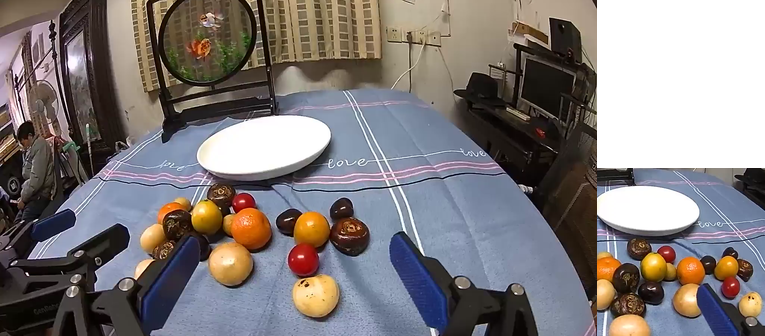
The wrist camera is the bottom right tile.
Measured from the camera, the closer of pixel (721, 217) and the yellow-green fruit at pixel (653, 266) is the yellow-green fruit at pixel (653, 266).
In terms of distance to the camera, between the white plate at pixel (646, 209) and the tan round fruit at pixel (629, 332) the larger belongs to the white plate.
Out of pixel (631, 321) and pixel (625, 284), the one further from the camera is pixel (625, 284).
The image puts pixel (653, 297) at a depth of 22.2 centimeters.
Measured from the camera, pixel (653, 261) is 23.5 centimeters away.
